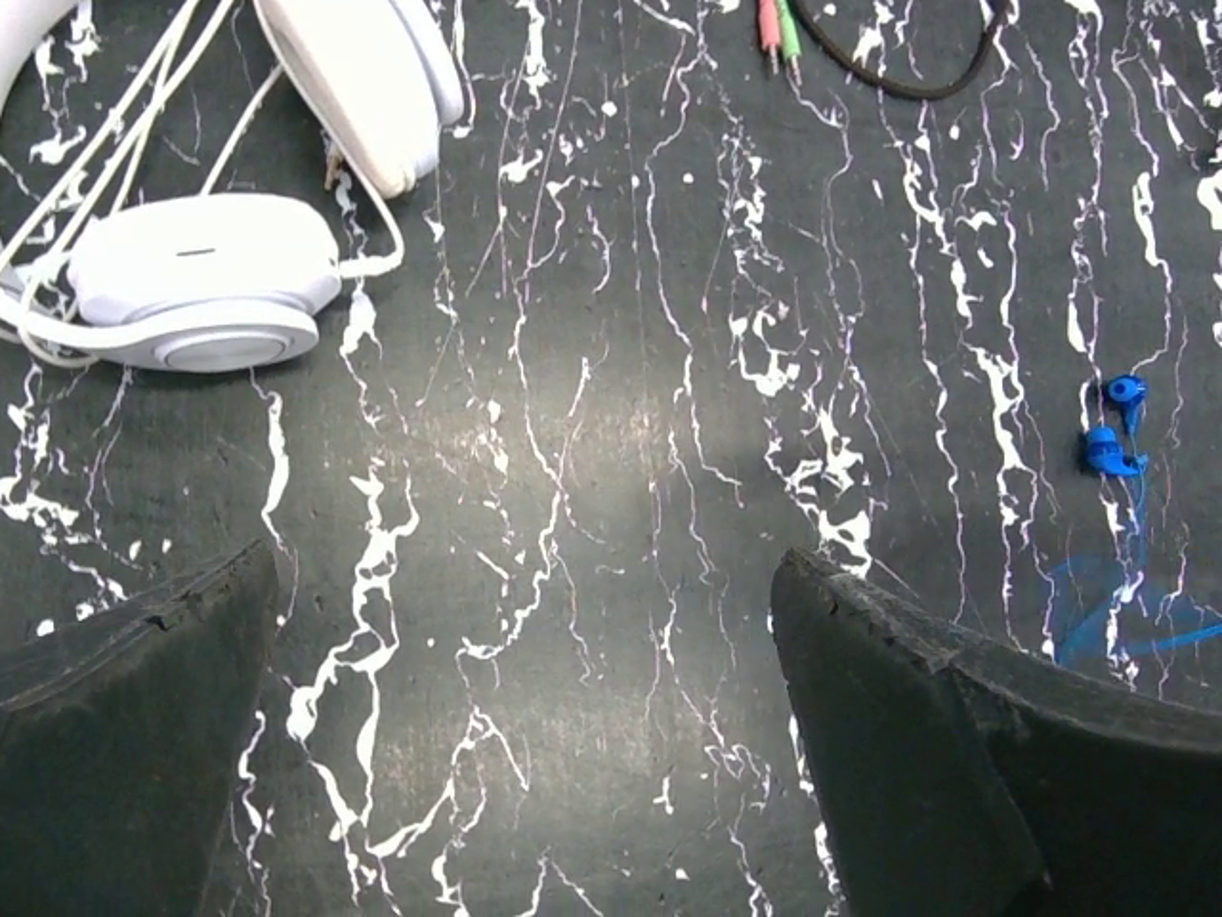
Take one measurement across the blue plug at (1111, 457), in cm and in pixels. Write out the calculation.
Real size ≈ 3.4 cm
Endpoints: (1084, 435), (1133, 475)
Size in the image = sqrt((1133 - 1084)^2 + (475 - 435)^2) = 63 px
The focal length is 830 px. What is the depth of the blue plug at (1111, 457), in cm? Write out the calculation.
Distance = focal length * real size / size in the image = 830 * 3.4 / 63 = 44.8 cm
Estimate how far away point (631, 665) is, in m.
0.36
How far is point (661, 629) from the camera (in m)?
0.37
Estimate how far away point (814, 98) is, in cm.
40.9
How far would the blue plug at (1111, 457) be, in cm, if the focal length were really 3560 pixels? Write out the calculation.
Distance = focal length * real size / size in the image = 3560 * 3.4 / 63 = 192.1 cm
